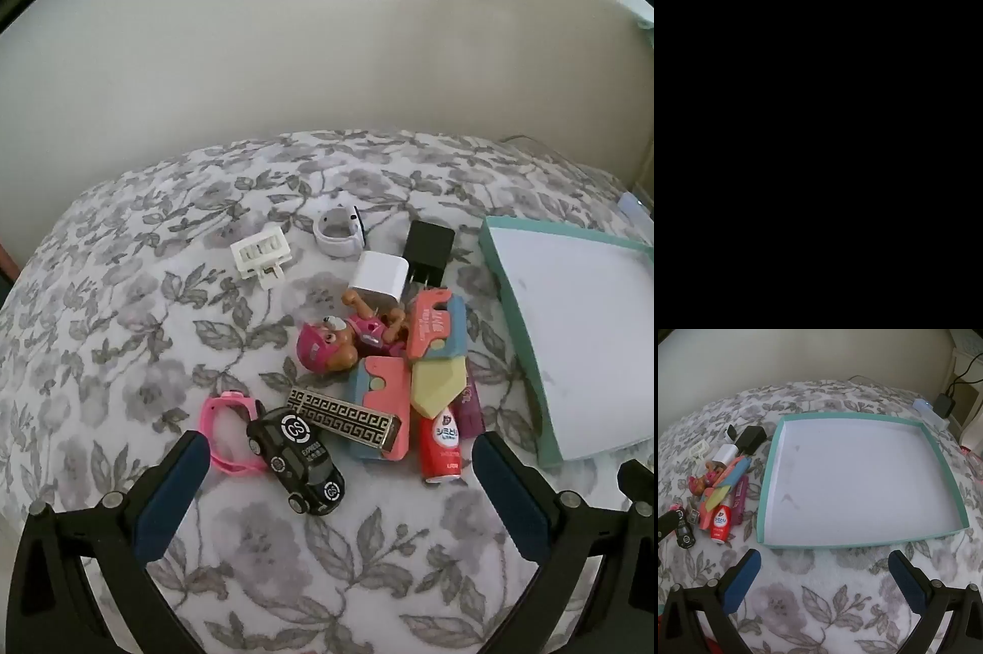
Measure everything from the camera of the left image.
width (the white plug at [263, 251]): 5.1 cm
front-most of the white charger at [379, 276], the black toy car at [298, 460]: The black toy car
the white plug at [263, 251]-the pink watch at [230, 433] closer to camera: The pink watch
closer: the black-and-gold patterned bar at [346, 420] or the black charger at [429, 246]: The black-and-gold patterned bar
